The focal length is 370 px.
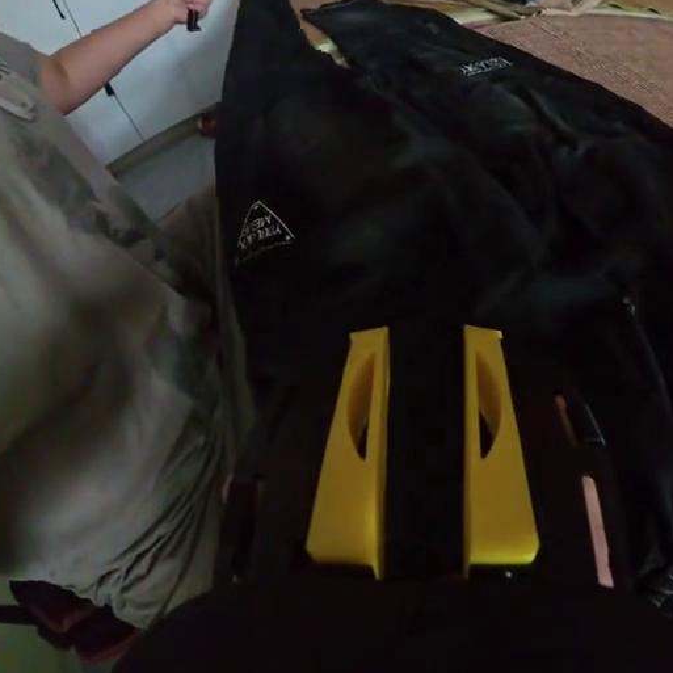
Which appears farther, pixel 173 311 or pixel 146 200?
pixel 146 200

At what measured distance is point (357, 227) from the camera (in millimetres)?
287

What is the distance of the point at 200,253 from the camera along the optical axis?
0.640 meters

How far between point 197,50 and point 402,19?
217.9 cm

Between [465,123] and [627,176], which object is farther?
[465,123]

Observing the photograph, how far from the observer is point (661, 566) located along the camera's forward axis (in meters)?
0.115

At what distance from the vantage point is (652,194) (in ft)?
0.762

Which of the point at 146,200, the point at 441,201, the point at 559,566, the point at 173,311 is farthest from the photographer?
the point at 146,200

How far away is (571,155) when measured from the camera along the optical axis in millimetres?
283

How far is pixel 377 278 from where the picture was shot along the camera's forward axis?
26.7 cm

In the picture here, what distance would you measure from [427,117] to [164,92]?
8.692 feet

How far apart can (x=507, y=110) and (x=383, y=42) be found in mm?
315

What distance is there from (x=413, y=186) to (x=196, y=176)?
7.286ft

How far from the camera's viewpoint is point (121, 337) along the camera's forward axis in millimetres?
368

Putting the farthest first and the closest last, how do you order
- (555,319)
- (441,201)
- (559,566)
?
1. (441,201)
2. (555,319)
3. (559,566)

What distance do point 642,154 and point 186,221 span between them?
737 mm

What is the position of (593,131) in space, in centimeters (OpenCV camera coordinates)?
(26.4, -22.6, 29.6)

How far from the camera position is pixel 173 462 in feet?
1.326

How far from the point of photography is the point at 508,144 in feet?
1.022

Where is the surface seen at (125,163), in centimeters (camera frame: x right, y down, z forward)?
(-168.3, -127.5, 250.4)

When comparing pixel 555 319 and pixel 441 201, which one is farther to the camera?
pixel 441 201

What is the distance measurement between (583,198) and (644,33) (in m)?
0.682

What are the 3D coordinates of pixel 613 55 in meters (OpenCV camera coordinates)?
(0.431, -0.485, 0.393)
